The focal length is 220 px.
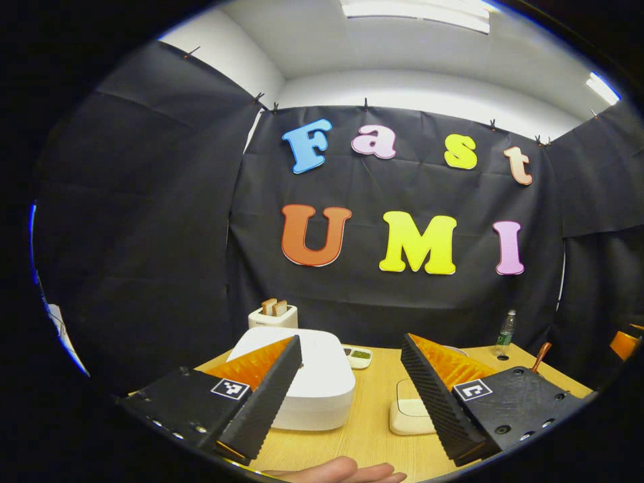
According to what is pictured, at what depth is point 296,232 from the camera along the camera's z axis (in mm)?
938

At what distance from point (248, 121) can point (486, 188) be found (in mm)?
1302

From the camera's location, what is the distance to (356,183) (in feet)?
2.979

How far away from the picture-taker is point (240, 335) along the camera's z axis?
927 millimetres

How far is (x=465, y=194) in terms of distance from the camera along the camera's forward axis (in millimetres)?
784

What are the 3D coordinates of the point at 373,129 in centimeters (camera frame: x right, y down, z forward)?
(23.0, -63.8, 91.5)

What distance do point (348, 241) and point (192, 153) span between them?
84.8cm

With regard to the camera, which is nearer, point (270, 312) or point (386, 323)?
point (270, 312)

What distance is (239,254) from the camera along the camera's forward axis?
0.975 meters

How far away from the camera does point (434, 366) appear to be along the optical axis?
8.5cm

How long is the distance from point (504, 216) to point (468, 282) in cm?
39.7

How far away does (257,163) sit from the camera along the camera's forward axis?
39.76 inches

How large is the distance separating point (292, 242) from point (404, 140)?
0.765 metres

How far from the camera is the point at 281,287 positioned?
0.912m

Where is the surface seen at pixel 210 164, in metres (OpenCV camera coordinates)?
(-0.538, -0.400, 0.851)

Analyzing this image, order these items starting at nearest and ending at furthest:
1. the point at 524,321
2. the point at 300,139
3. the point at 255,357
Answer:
1. the point at 255,357
2. the point at 524,321
3. the point at 300,139

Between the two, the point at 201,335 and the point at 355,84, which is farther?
the point at 355,84

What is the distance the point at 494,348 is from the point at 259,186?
1305mm

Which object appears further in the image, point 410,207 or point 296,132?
point 296,132

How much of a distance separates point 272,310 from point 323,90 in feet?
4.687

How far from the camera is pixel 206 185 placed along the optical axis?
2.778 ft

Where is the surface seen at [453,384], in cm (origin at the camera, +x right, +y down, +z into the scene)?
(5.6, 7.6, 6.3)

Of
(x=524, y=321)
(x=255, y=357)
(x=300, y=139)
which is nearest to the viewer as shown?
(x=255, y=357)
